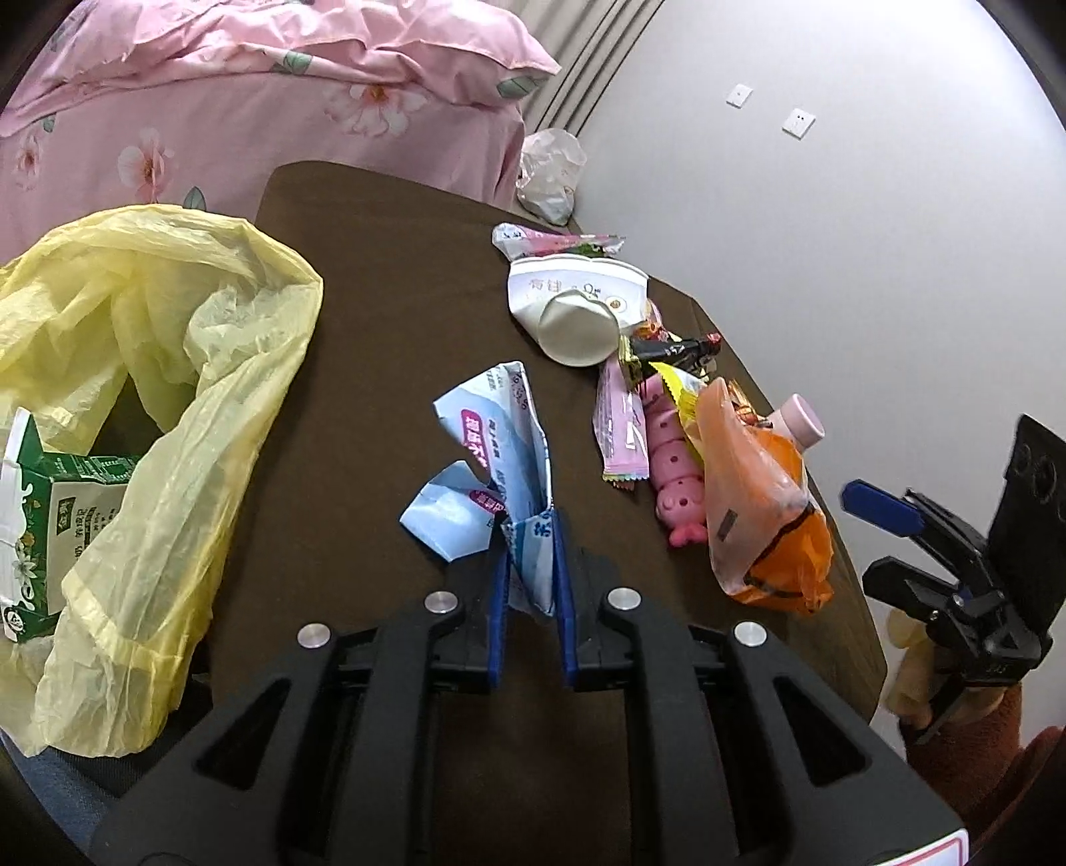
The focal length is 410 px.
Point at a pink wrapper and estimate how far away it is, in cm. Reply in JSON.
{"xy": [619, 413], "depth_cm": 22.3}
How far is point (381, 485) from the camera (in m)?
0.142
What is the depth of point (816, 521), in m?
0.139
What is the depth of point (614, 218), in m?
1.505
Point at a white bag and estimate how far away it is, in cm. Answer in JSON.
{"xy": [553, 157], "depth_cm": 153.7}
